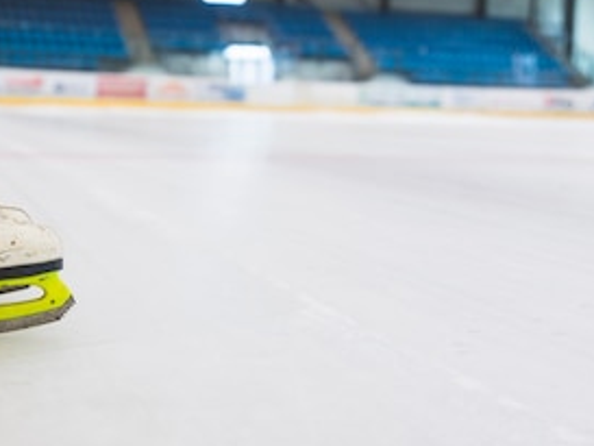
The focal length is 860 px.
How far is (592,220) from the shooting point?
7.94 feet

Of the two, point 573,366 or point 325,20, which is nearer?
point 573,366

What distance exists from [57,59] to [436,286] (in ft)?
61.1

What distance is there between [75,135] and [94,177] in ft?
9.22

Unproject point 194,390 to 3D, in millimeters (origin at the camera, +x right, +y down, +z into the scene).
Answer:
(-112, 180, 944)

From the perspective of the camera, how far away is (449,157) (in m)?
4.88

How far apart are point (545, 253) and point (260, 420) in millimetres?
1153

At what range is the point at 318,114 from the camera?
14.3 m

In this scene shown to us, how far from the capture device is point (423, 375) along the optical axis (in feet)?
3.37

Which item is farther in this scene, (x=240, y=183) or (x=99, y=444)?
(x=240, y=183)

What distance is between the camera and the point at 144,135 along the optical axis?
605 cm

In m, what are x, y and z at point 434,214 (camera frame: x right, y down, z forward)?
(0.37, -0.03, 2.44)

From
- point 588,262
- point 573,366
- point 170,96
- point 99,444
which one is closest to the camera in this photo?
point 99,444

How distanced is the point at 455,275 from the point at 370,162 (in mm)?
2741

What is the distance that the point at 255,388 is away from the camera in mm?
960

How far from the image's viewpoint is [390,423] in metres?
0.88

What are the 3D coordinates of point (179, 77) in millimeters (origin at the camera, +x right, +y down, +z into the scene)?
(-2268, -2818, 16331)

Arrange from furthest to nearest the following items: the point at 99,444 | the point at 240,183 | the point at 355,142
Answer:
the point at 355,142, the point at 240,183, the point at 99,444

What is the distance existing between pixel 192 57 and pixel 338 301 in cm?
2069

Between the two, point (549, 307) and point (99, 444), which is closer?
point (99, 444)

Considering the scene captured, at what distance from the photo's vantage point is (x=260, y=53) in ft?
73.8

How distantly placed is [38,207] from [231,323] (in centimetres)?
118

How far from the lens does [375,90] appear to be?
1716 cm
